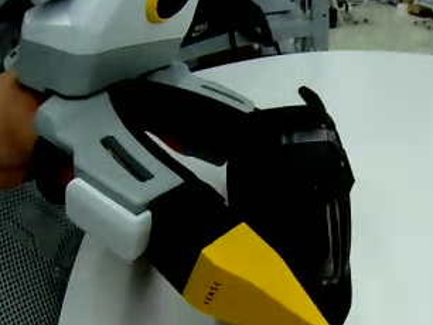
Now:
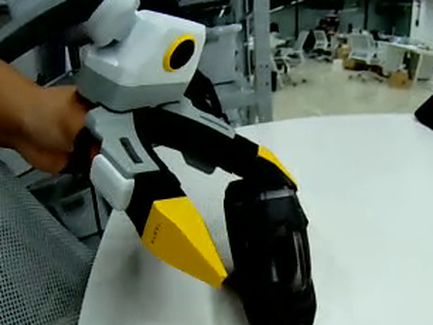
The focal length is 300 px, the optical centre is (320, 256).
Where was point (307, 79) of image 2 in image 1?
[369, 19]
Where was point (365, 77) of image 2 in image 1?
[431, 24]
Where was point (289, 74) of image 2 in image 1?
[350, 12]
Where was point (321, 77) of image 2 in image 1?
[384, 18]
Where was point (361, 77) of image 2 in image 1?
[426, 24]
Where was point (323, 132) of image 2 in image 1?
[384, 68]
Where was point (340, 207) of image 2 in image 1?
[398, 159]
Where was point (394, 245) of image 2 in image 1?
out of view
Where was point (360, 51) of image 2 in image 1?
out of view
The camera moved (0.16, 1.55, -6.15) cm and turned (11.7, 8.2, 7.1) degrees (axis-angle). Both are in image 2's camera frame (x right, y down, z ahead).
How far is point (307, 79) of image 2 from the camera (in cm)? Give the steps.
Match in image 1: (369, 19)
Lens distortion: too large to triangulate
Estimated depth ≈ 349.9 cm
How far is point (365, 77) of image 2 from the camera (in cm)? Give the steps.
Match in image 1: (431, 24)
Lens distortion: too large to triangulate
Estimated depth ≈ 365.9 cm
